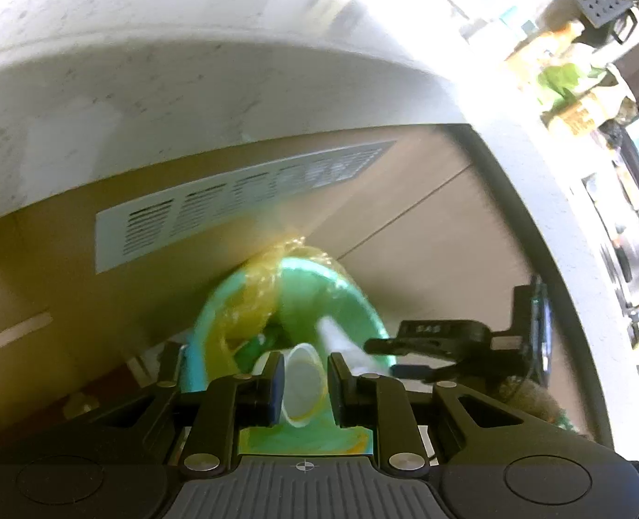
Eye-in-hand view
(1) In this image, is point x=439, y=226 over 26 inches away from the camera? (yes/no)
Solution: no
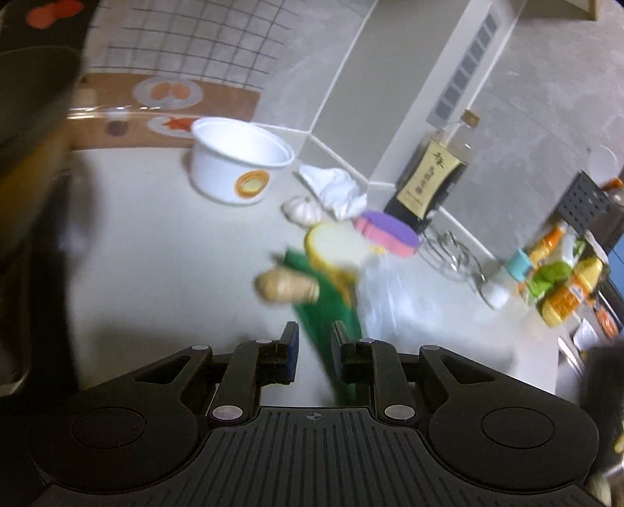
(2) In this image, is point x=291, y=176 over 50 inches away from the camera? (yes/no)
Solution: no
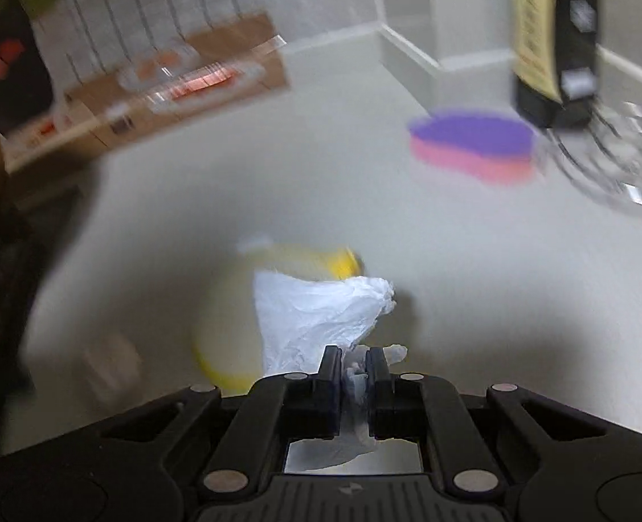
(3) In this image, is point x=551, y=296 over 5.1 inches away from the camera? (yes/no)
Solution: yes
